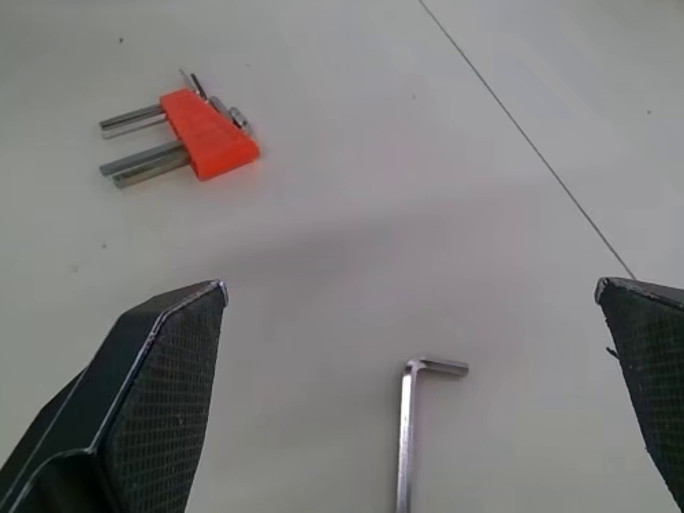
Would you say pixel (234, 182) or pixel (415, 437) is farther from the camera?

pixel (234, 182)

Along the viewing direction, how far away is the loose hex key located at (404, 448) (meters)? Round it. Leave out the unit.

0.20

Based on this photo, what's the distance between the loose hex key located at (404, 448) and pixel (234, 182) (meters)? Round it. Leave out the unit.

0.14

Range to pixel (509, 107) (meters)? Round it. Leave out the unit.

0.35

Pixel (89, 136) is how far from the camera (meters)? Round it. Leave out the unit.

0.24

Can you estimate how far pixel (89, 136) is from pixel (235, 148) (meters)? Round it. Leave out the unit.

0.07

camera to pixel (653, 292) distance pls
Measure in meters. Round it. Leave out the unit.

0.09

